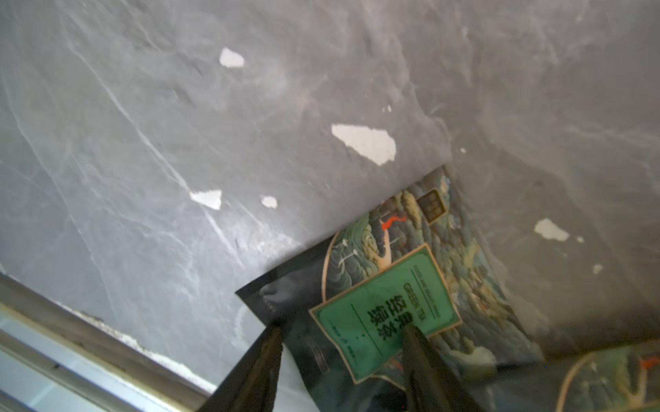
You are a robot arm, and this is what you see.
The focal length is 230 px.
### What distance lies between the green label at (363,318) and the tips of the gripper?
14 mm

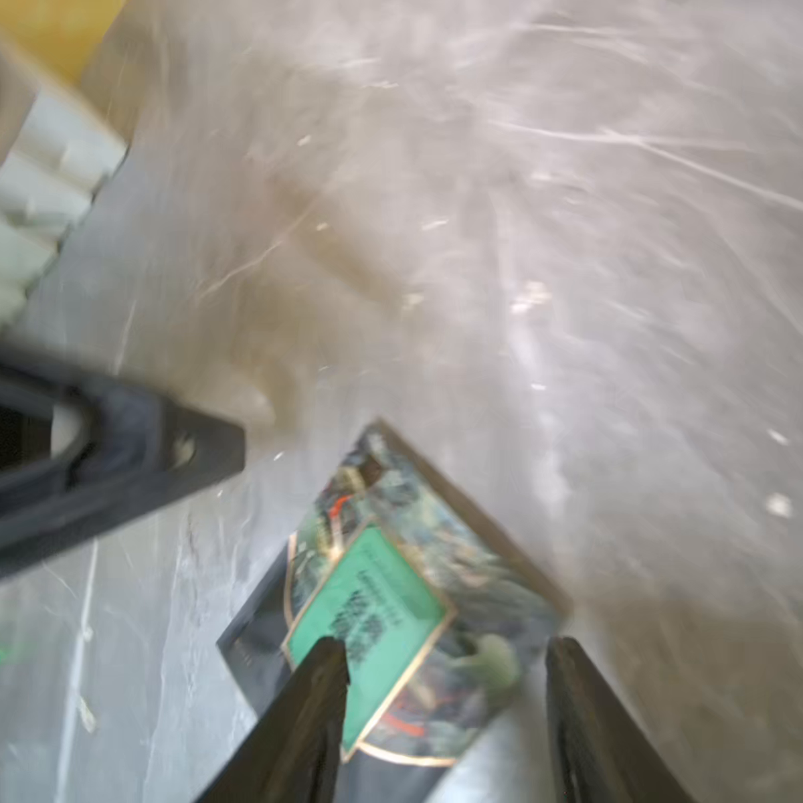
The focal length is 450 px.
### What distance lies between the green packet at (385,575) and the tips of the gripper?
47 mm

